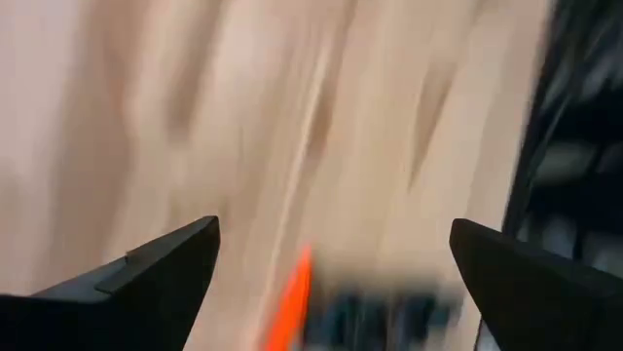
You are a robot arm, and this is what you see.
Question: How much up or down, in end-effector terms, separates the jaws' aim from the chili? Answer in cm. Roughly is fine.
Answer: down: 13 centimeters

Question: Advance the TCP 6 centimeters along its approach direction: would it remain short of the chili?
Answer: yes

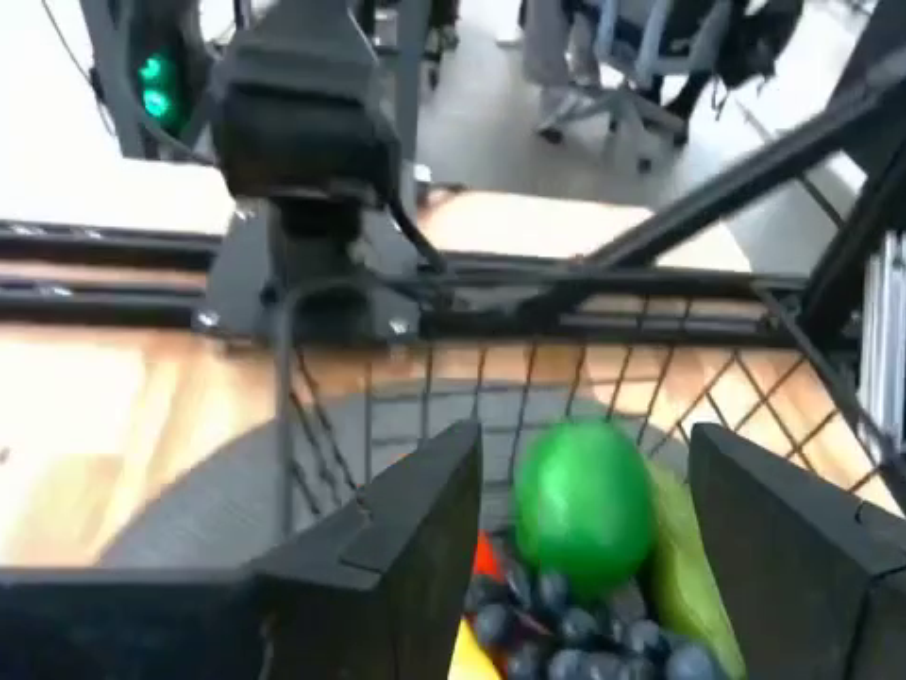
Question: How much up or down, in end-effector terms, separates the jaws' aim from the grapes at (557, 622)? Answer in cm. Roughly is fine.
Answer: down: 13 centimeters

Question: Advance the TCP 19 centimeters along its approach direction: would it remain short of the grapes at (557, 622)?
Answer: no

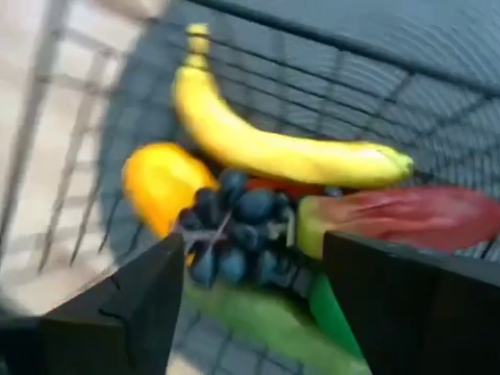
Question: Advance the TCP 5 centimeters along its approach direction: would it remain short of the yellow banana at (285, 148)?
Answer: yes

